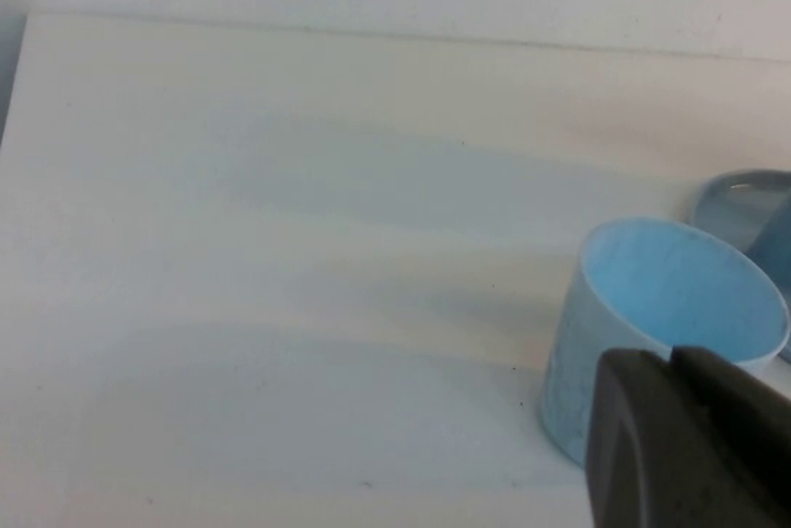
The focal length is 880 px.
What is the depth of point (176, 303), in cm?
39.8
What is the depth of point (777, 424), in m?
0.089
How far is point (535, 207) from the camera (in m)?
0.502
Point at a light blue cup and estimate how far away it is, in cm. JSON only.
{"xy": [653, 319], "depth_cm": 36.0}
